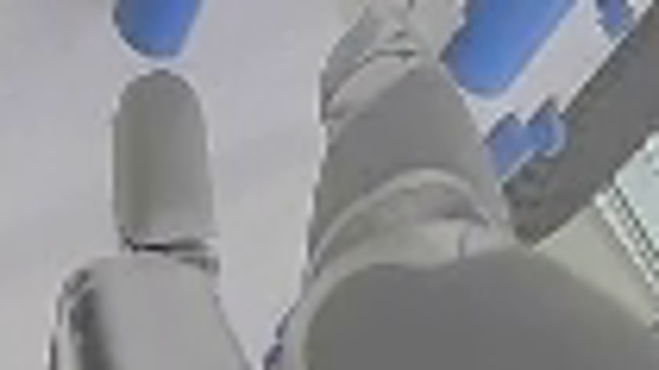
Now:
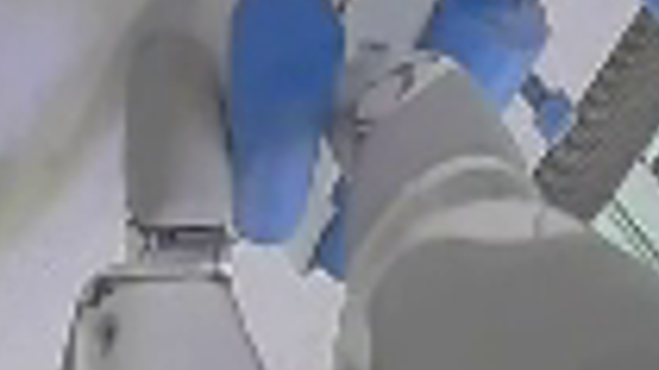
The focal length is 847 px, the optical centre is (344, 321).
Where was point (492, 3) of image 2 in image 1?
out of view
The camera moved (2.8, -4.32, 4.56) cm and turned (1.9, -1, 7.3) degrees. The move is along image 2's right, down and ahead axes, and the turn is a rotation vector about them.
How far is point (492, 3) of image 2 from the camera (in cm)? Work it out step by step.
Same point in image 1: out of view, so can't triangulate
Depth ~ 14.3 cm
